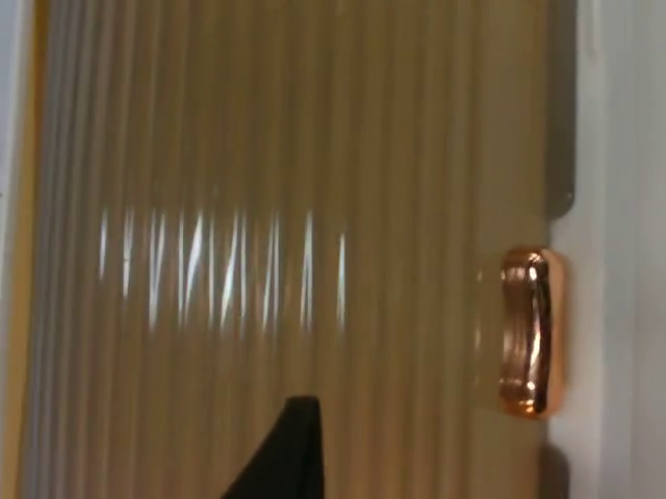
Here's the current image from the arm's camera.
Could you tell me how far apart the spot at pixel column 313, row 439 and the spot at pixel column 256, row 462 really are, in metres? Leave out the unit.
0.012
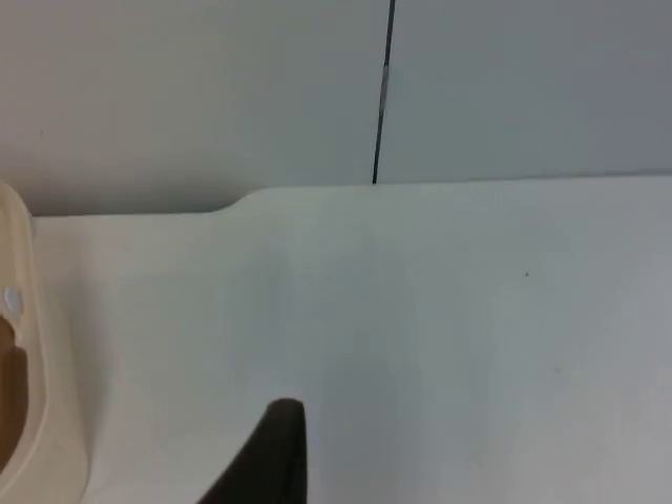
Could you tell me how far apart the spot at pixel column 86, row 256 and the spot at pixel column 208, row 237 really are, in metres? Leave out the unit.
0.109
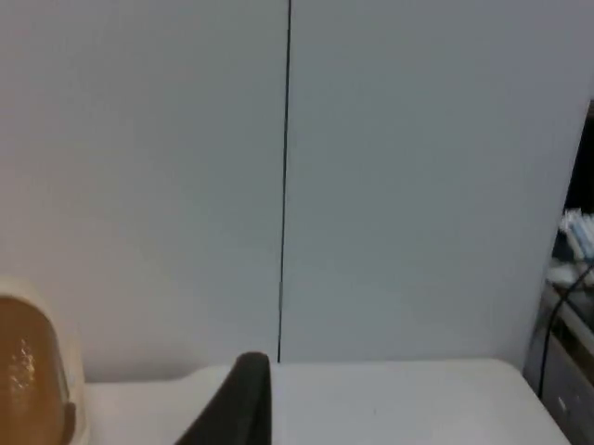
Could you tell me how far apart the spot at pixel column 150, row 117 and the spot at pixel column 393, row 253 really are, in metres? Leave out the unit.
0.379
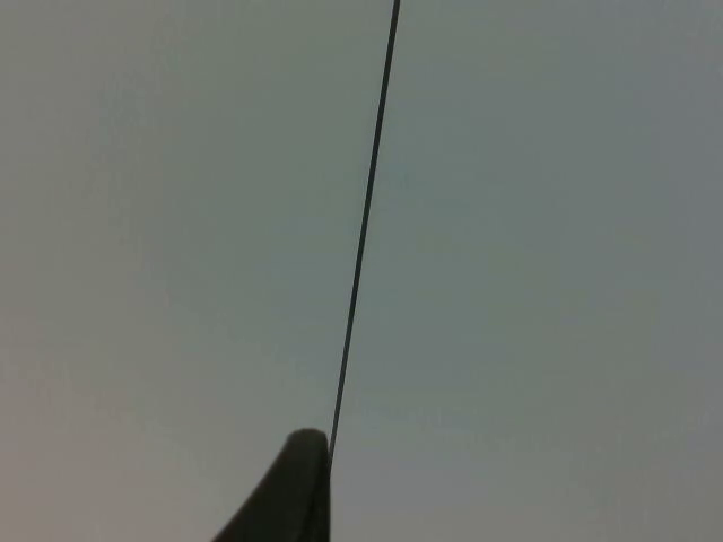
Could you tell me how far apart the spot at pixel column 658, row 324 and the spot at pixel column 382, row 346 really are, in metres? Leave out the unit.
0.191
